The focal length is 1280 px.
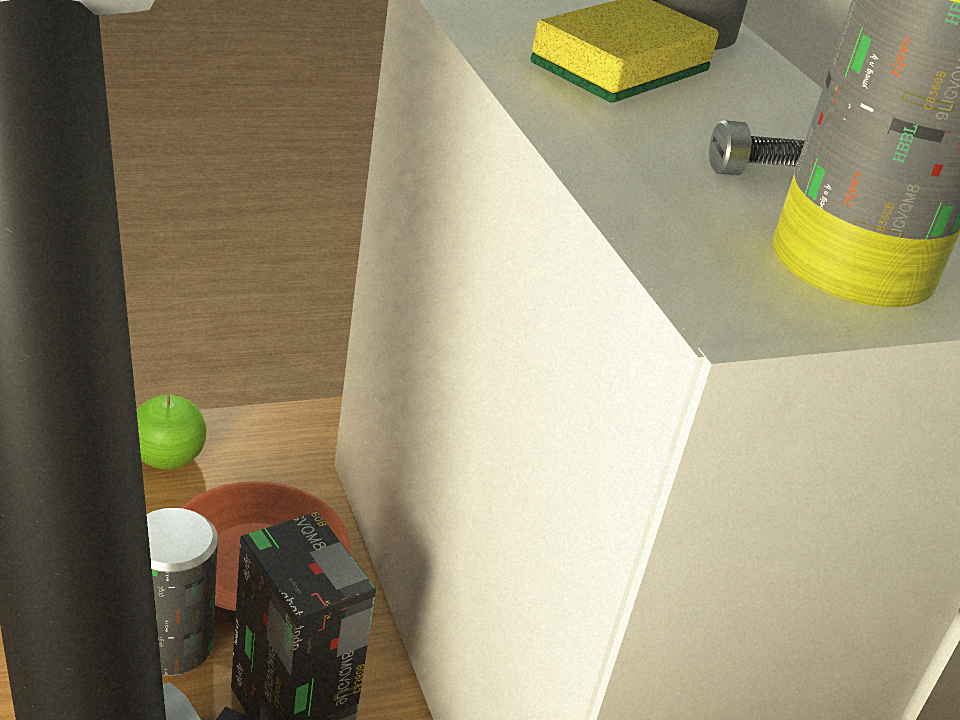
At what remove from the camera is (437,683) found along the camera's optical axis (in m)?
0.975

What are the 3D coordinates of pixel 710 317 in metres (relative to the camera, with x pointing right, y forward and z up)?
(0.110, 0.609, 0.020)

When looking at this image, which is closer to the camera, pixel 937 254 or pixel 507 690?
pixel 937 254

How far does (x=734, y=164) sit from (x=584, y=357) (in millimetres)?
143

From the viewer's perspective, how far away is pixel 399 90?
94.3 centimetres

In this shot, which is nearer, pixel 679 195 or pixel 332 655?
pixel 679 195

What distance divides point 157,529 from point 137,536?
29.5 centimetres

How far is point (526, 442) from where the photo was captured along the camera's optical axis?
77.4 cm

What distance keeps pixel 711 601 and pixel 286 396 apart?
1905 mm

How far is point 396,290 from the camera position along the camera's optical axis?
3.246 feet

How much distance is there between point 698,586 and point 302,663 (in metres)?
0.319

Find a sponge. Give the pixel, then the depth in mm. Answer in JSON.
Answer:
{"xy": [623, 47], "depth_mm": 796}

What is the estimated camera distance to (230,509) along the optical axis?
3.700 ft

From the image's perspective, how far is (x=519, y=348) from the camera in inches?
30.40

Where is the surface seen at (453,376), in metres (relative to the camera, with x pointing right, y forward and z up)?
(-0.018, 0.885, -0.011)

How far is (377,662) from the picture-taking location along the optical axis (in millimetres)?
1029

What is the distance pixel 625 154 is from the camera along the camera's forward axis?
29.09 inches

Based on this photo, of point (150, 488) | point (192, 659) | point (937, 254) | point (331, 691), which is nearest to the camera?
point (937, 254)
